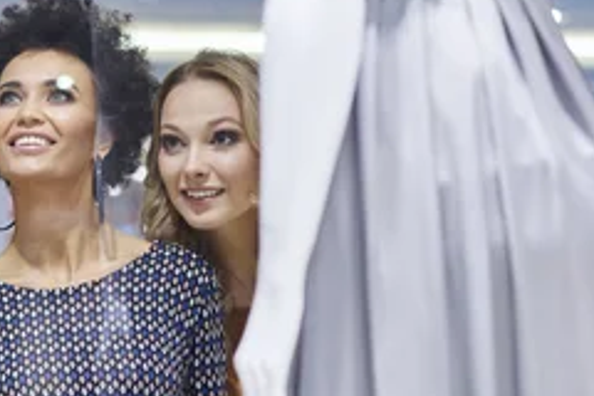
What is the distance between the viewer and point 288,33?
206 cm

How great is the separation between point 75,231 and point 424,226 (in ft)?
3.41

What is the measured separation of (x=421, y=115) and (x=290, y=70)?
189 millimetres

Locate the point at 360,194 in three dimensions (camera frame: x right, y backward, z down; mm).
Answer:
(73, -2167, -4)

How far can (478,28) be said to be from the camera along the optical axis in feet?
7.24

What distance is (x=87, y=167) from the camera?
308cm

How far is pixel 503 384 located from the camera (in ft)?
7.11

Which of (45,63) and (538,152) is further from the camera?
(45,63)

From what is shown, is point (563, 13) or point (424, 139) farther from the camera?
point (563, 13)

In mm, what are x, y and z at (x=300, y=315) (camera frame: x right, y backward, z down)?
(4, -2094, 133)

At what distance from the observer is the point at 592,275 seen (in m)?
2.19

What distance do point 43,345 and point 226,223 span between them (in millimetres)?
397

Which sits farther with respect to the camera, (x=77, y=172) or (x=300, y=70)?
(x=77, y=172)

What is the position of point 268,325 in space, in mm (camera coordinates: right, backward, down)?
(-32, -2061, 142)

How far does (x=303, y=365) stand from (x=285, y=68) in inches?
13.7

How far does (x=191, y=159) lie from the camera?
3.09 metres

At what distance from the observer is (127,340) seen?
2917 mm

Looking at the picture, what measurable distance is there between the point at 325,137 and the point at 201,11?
1.22 m

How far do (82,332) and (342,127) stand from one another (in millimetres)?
944

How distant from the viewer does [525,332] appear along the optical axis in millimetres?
2151

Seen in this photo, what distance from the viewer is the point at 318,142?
208 cm
